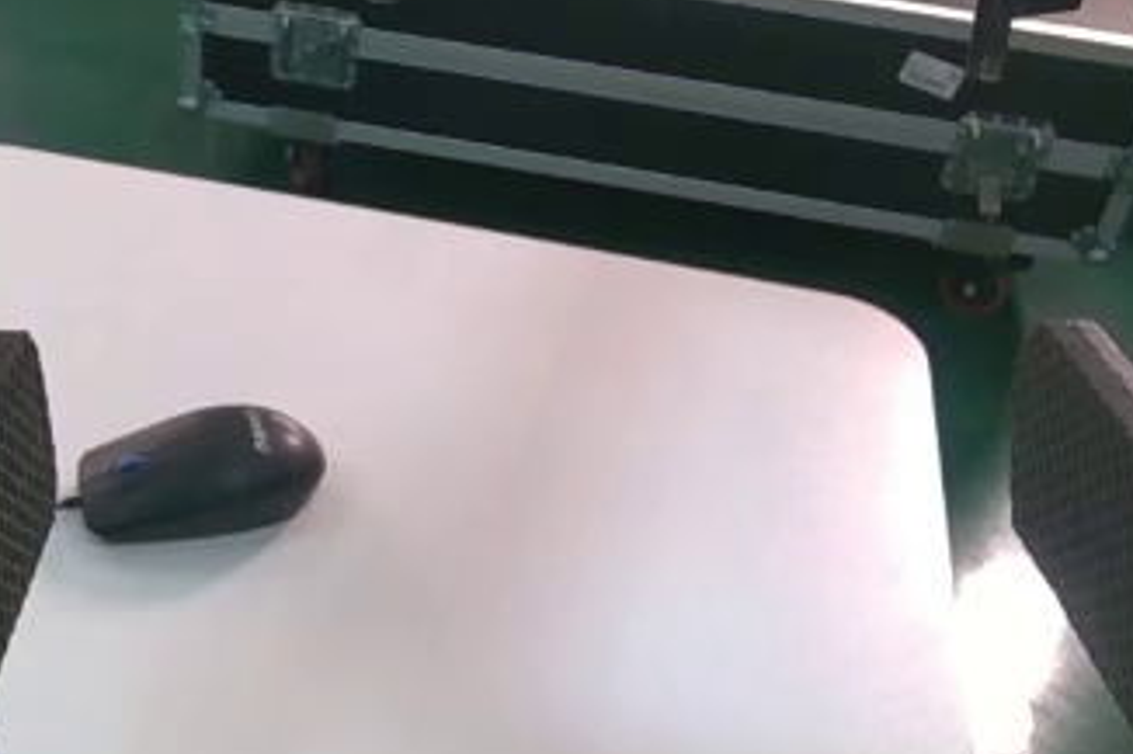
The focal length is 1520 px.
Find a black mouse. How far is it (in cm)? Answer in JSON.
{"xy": [217, 470], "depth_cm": 63.3}
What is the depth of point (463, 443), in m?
0.70
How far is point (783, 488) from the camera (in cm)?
68.3
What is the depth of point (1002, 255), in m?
2.06
